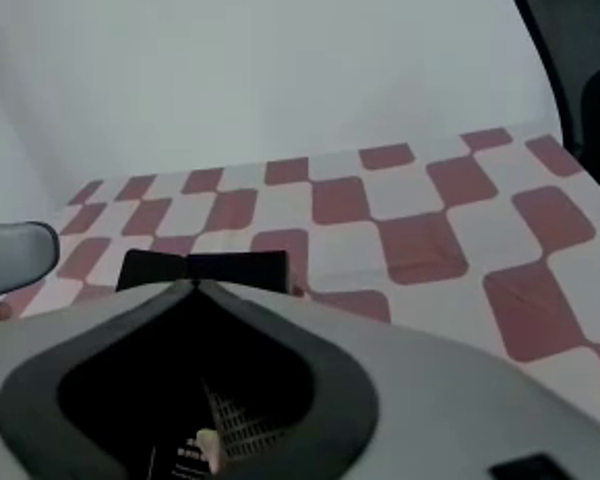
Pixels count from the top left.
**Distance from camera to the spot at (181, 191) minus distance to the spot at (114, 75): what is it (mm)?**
-385

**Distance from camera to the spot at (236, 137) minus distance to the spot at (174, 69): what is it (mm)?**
187

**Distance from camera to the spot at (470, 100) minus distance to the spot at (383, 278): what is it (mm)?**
646

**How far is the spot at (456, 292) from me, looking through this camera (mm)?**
281

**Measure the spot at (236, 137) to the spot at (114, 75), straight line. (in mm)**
509

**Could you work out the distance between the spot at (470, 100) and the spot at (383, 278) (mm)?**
926

